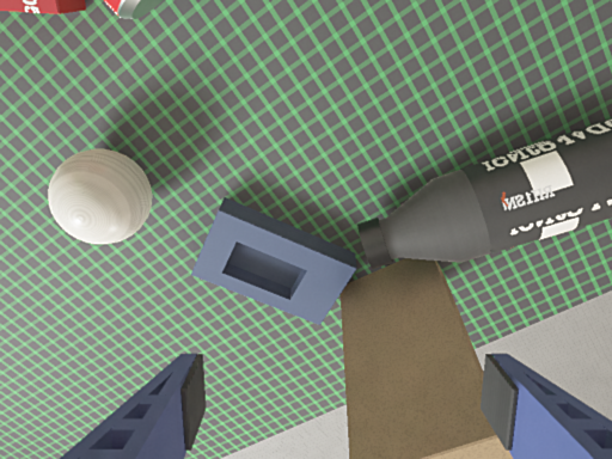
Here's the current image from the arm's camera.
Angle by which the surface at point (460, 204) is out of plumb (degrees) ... 46
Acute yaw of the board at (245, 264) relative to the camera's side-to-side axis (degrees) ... 25
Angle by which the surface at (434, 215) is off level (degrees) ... 47
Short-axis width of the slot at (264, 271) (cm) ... 2.8
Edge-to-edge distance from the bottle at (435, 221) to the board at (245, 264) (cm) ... 1.3
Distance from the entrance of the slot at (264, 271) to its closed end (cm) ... 1.3
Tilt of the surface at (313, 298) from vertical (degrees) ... 90
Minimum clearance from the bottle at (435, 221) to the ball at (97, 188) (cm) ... 12.7
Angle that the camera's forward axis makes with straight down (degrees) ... 29
